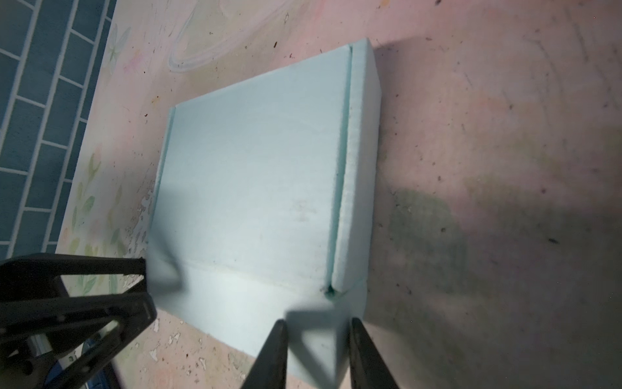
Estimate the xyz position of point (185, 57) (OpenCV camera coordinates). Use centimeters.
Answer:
(-15.1, -15.5, 27.8)

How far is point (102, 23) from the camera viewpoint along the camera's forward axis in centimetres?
51.7

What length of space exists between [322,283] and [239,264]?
0.156 feet

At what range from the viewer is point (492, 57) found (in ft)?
0.35

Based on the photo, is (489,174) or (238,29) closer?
(489,174)

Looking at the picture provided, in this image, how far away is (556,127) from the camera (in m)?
0.09

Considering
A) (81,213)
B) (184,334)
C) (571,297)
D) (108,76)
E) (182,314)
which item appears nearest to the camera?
(571,297)

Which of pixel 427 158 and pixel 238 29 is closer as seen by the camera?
pixel 427 158

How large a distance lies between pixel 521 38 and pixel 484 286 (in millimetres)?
108

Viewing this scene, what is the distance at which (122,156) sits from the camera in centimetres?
33.6

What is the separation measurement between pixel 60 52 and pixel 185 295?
0.63 metres

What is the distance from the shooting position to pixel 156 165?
0.27 metres

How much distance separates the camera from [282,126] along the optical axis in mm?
117

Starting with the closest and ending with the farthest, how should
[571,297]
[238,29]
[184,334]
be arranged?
[571,297] < [184,334] < [238,29]

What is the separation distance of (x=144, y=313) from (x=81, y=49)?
0.65 metres

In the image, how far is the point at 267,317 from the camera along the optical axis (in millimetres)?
100

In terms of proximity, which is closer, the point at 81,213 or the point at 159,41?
the point at 159,41

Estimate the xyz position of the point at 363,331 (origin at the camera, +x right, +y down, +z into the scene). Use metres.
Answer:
(0.020, 0.049, 0.082)

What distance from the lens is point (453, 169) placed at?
10.8 cm

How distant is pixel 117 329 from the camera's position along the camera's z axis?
10.8 cm

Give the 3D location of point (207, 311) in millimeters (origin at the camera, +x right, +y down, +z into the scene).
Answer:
(-58, 62, 124)

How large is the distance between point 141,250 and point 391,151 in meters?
0.29

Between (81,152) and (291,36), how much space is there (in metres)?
0.51
